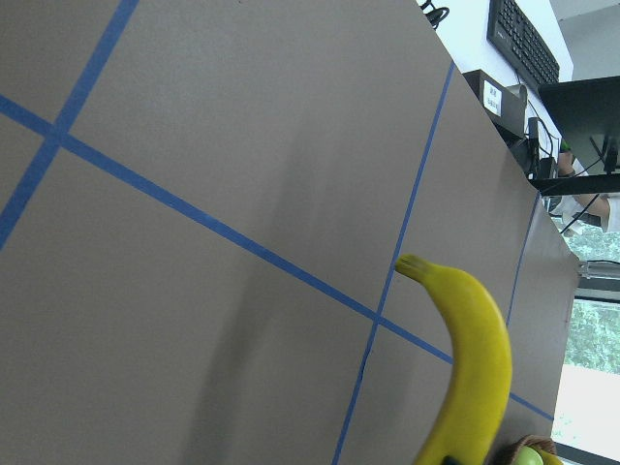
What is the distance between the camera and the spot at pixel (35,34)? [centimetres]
About 28.0 centimetres.
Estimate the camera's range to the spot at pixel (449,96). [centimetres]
About 65.8 centimetres from the camera.
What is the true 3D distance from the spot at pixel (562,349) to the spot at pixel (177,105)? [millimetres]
Around 1094 millimetres, point to point.
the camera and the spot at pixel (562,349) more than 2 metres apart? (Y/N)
N.
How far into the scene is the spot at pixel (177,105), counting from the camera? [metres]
Estimated at 0.351 metres.
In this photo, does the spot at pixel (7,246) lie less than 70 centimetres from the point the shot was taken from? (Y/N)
Y.
